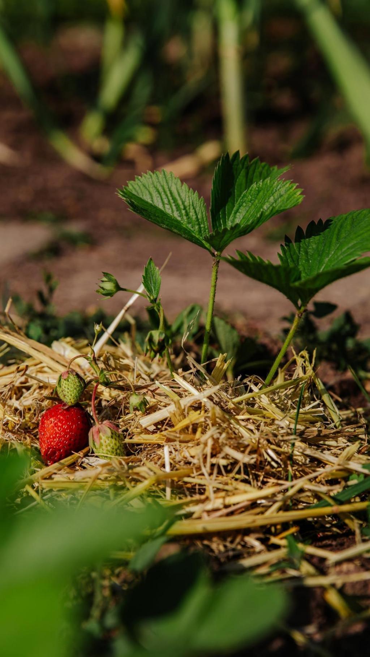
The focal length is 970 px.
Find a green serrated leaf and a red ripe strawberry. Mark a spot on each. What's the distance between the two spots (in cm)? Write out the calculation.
Green serrated leaf: pixel (256, 209), depth ≈ 51.2 cm
Red ripe strawberry: pixel (62, 431), depth ≈ 51.6 cm
Difference in the image plane ≈ 15.6 cm
Depth difference = 51.6 - 51.2 = 0.4 cm
Total distance = √(difference in the image plane² + depth difference²) = √(15.6² + 0.4²) = 15.6 cm
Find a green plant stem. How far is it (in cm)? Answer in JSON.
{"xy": [210, 307], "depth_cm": 53.0}
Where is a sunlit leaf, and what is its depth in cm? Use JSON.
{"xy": [168, 205], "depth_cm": 52.3}
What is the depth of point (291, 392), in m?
0.552
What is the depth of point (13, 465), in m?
0.362
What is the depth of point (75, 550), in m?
0.345
